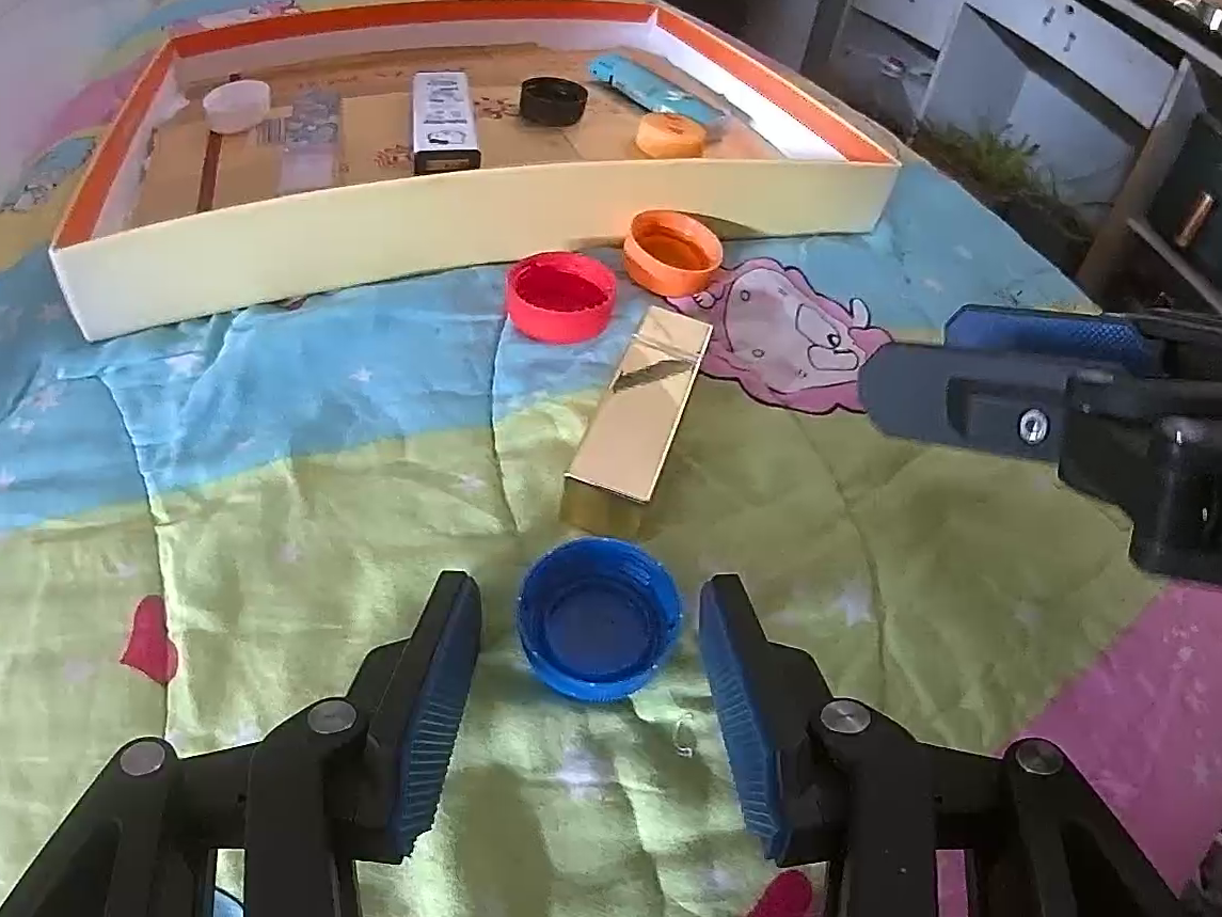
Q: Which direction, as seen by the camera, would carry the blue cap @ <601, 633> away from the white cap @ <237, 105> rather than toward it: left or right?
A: Right
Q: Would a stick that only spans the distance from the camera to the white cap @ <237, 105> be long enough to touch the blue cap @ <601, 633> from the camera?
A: Yes
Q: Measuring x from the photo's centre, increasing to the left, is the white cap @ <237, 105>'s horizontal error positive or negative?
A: Positive
